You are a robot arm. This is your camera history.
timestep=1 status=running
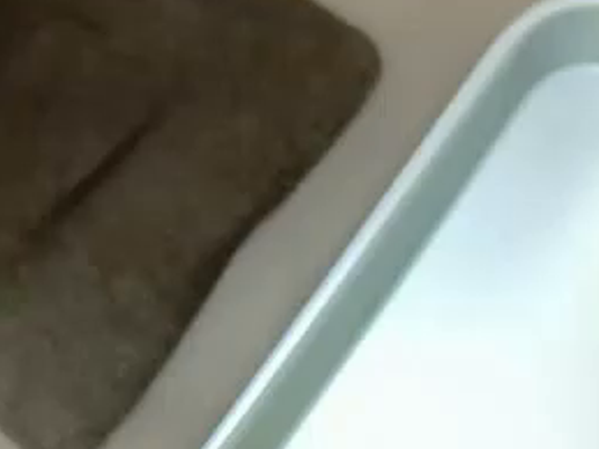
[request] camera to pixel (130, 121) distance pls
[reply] The camera is 255 mm from pixel (130, 121).
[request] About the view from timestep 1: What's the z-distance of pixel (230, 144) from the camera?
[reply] 255 mm from the camera.
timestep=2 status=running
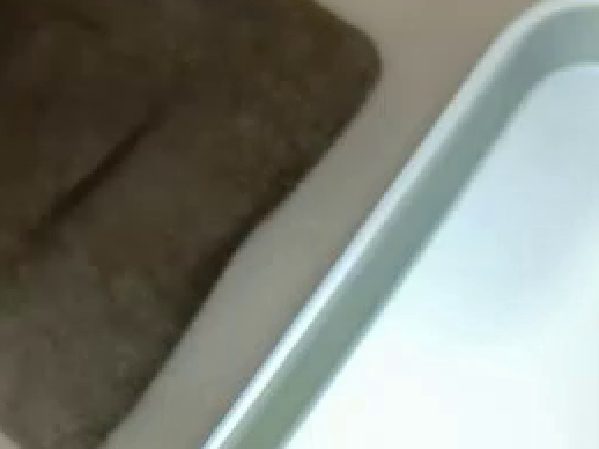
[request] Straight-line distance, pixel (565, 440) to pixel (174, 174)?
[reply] Approximately 142 mm.
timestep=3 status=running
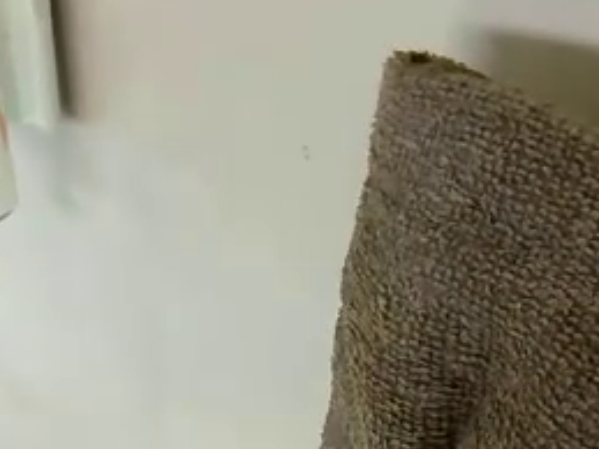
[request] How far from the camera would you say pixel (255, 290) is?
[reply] I'd estimate 247 mm.
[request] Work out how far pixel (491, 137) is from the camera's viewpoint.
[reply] Estimated at 116 mm.
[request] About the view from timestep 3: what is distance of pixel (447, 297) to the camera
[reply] 122 mm, roughly.
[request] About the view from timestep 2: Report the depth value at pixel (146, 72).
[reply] Pixel (146, 72) sits about 260 mm away.
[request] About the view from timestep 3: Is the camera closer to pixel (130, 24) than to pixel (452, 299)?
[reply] Nope.
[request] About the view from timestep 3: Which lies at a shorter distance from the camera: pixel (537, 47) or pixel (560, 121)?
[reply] Closer: pixel (560, 121)
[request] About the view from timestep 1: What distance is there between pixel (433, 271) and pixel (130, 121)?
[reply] Around 103 mm.
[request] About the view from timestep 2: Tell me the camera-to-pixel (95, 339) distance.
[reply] About 235 mm from the camera.
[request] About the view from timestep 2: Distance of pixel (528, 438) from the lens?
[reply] It's 239 mm away.
